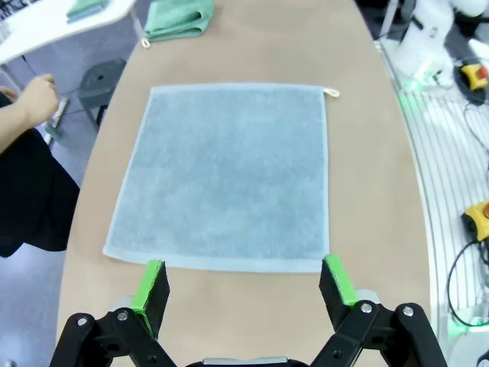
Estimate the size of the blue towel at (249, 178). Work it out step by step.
True size ~ 33.9 cm
Opposite edges: (124, 178), (327, 178)
Size in pixels = 327 - 124 = 203 px
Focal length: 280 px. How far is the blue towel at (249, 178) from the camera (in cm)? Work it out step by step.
Depth = focal length * true size / size in pixels = 280 * 33.9 / 203 = 46.8 cm
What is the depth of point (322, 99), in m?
0.49
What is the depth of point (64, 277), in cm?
38.8
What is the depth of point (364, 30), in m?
0.58
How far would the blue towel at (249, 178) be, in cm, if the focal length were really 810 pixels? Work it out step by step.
Depth = focal length * true size / size in pixels = 810 * 33.9 / 203 = 135.3 cm
